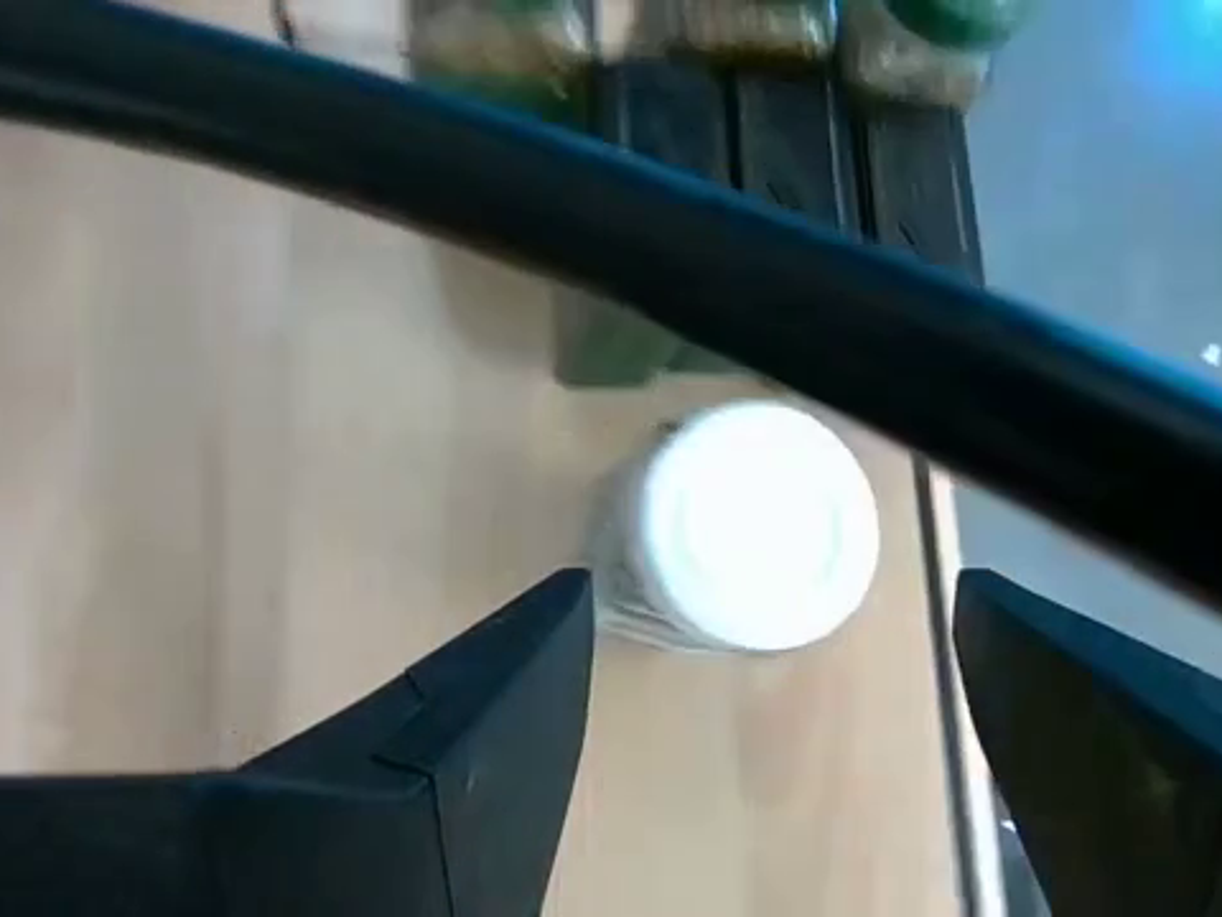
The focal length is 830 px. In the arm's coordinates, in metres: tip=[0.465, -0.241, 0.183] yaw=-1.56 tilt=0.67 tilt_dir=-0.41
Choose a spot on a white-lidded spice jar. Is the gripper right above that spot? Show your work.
White-lidded spice jar: pixel (747, 531)
Spot straight below the gripper: (707, 617)
Offset right in the picture ≈ 0.007 m
Offset up in the picture ≈ 0.015 m
Picture right, in the arm's axes = (cos(yaw), sin(yaw)) = (cos(-1.56), sin(-1.56)) = (0.011, -1.000)
Picture up, in the arm's axes = (-sin(yaw), cos(yaw)) = (1.000, 0.011)
Move = offset right · picture right + offset up · picture up = 0.007 · (0.011, -1.000) + 0.015 · (1.000, 0.011) = (0.015, -0.007) m
New position = tip + move = (0.465, -0.241) + (0.015, -0.007) = (0.480, -0.248) m
Distance to move = √(0.015² + (-0.007)²) = 0.017 m
Lined up (within 0.02 m)? 0.017 < 0.02, so yes
